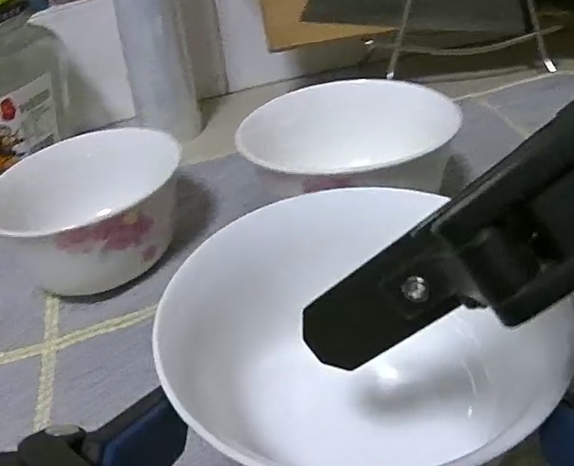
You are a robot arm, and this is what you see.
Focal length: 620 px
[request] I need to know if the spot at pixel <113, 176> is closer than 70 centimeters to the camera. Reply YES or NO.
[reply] YES
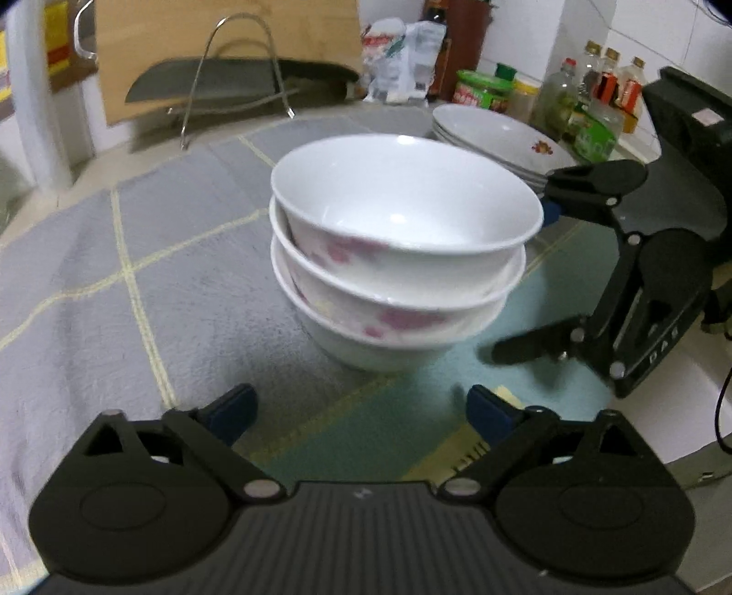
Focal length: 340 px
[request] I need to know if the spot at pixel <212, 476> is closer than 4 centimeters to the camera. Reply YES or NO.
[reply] NO
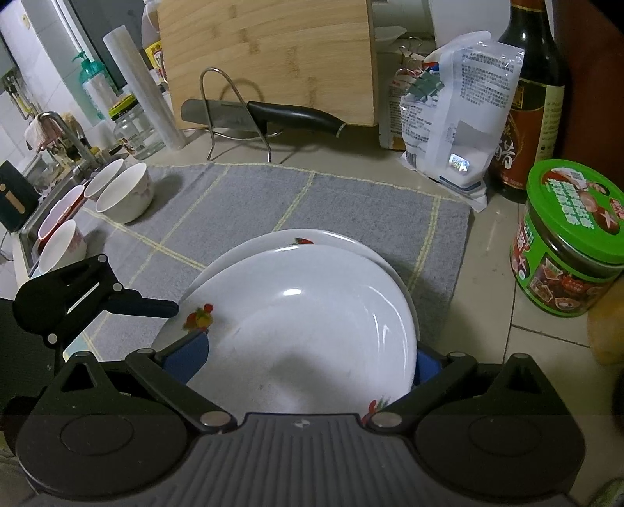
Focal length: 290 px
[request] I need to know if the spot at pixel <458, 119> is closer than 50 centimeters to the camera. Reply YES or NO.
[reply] YES
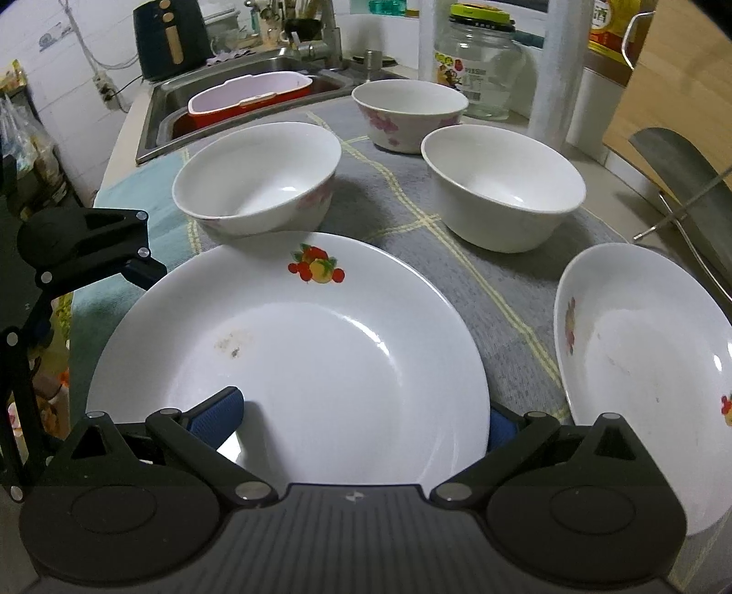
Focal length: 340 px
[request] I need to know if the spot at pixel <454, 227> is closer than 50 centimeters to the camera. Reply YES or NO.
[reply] YES
